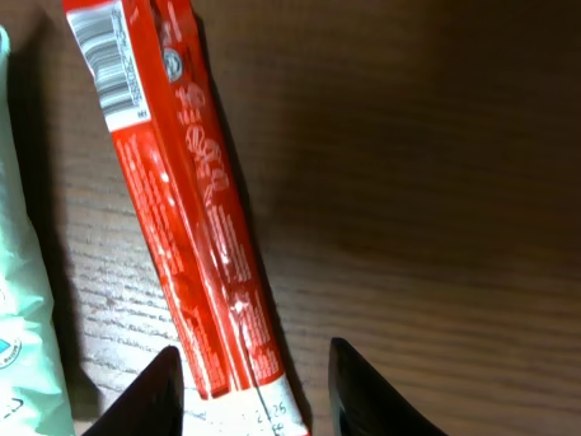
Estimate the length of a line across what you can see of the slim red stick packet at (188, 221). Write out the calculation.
True span: about 2.9 cm
Opposite edges: (146, 236), (239, 204)
Span in pixels = sqrt((239 - 146)^2 + (236 - 204)^2) = 98 px
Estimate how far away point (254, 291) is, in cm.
12.4
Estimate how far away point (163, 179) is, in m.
0.116
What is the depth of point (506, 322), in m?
0.127
